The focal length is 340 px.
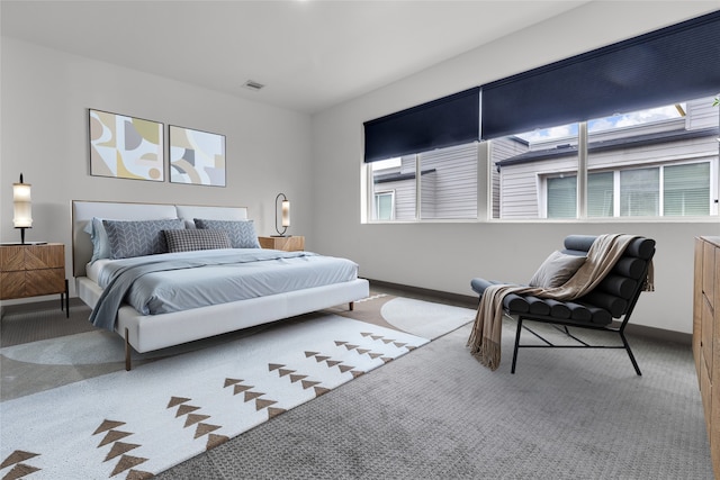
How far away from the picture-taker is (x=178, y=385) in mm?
1956

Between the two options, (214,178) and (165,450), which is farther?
(214,178)

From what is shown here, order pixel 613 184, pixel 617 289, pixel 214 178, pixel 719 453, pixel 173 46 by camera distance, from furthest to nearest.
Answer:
1. pixel 214 178
2. pixel 173 46
3. pixel 613 184
4. pixel 617 289
5. pixel 719 453

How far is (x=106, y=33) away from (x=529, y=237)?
15.6ft

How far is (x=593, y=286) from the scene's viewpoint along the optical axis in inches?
83.6

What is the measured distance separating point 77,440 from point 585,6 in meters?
4.67

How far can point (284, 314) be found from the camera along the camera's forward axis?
280 cm

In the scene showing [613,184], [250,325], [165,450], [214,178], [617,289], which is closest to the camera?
[165,450]

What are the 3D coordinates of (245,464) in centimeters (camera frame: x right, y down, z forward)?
(-44, 87, 132)

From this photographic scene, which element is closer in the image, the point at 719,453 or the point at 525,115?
the point at 719,453

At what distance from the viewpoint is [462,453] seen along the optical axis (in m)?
1.40

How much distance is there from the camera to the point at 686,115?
277cm

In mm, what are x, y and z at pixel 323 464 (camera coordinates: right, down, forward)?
(-142, 877, 1327)

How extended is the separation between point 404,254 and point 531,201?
1.73 metres

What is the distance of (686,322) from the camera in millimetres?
2688

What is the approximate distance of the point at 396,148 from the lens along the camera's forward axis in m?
4.83

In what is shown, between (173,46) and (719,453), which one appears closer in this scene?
(719,453)

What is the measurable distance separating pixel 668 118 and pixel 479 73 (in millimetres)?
1799

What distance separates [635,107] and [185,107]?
5083 mm

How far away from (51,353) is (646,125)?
5.05 m

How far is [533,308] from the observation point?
206 centimetres

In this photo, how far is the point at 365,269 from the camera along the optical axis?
5.29 metres

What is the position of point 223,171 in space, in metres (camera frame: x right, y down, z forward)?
(-2.01, -1.01, 5.01)
